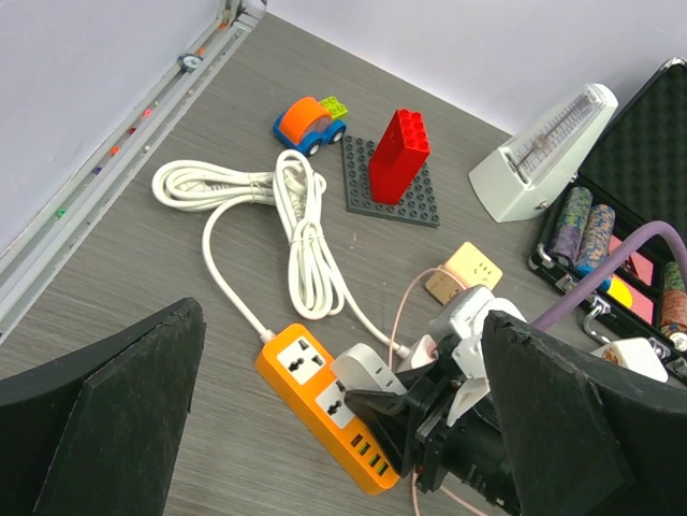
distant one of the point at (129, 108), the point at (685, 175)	the point at (685, 175)
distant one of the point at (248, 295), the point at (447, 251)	the point at (447, 251)
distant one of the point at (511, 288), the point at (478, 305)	the point at (511, 288)
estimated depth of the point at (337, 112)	60 centimetres
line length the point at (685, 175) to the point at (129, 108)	80 centimetres
